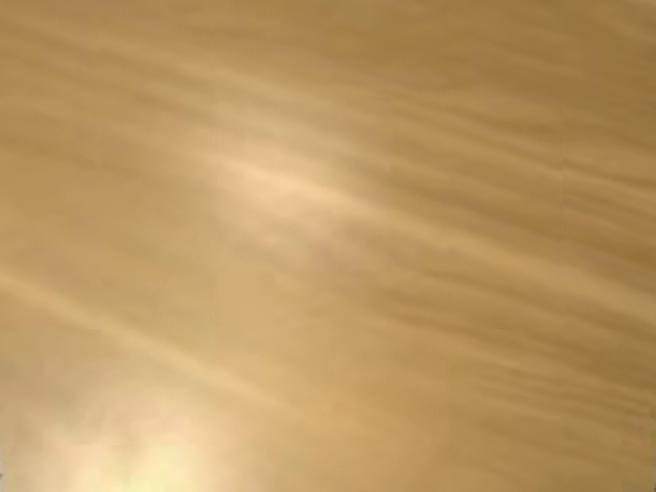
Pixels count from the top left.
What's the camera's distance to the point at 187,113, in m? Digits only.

0.402

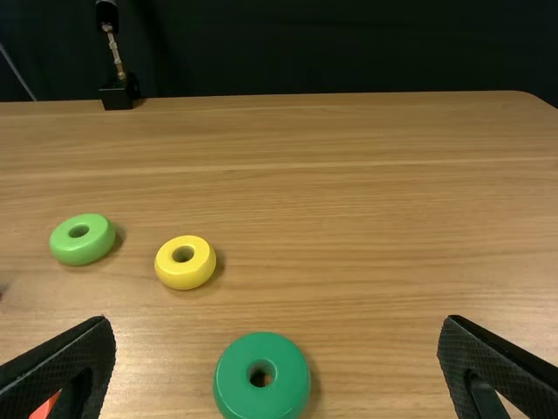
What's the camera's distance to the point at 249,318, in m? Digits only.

0.252

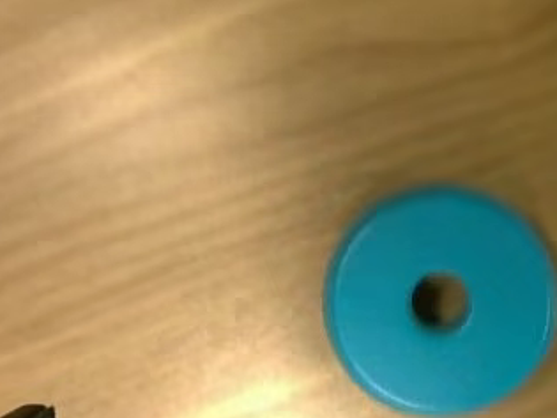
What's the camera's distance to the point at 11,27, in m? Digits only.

0.220

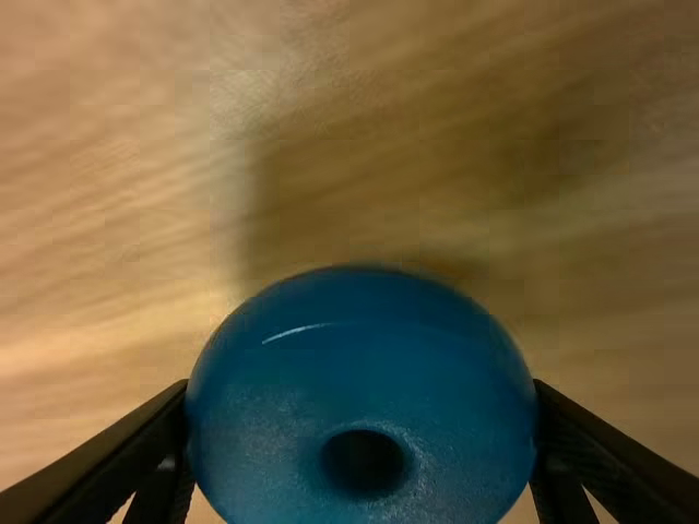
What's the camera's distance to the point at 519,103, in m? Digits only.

0.084

